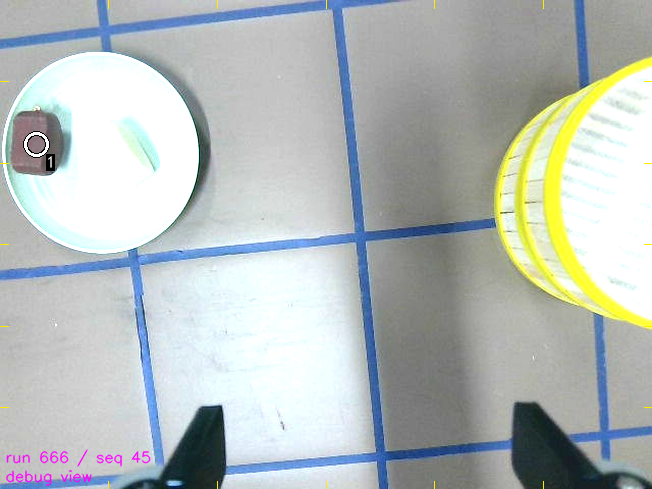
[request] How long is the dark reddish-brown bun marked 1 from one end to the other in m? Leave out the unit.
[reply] 0.06
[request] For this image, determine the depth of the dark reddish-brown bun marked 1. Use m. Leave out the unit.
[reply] 0.45
